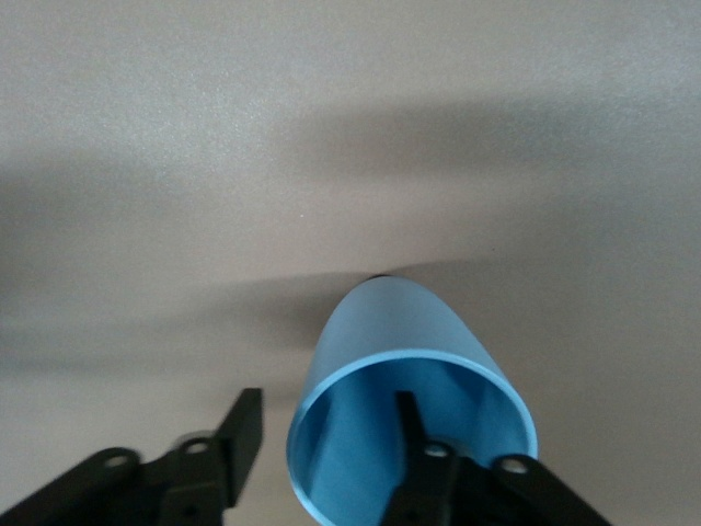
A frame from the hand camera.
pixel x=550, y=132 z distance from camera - 20.1 cm.
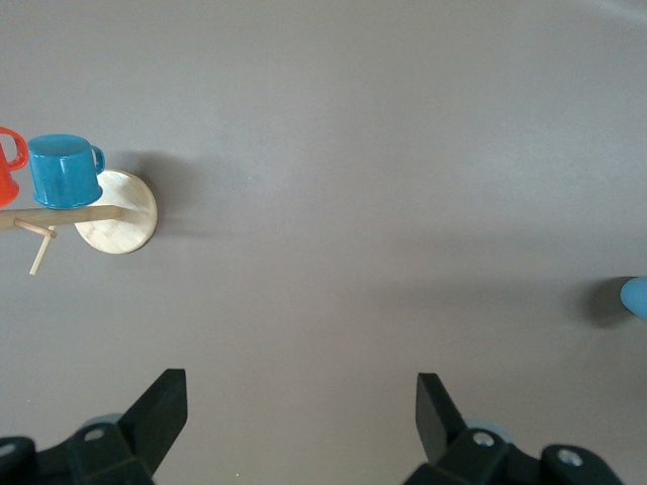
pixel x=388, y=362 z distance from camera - 63.4 cm.
